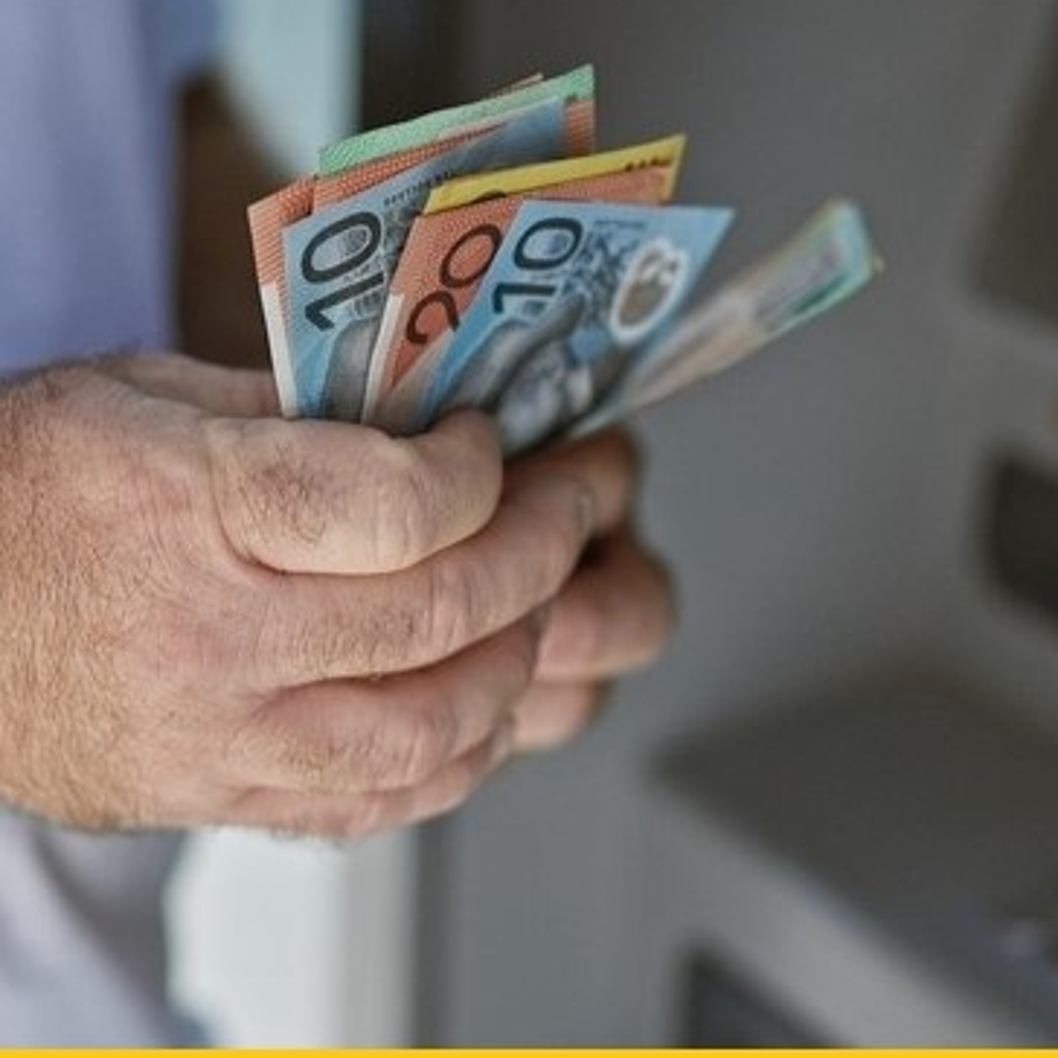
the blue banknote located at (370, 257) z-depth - 81.1cm.
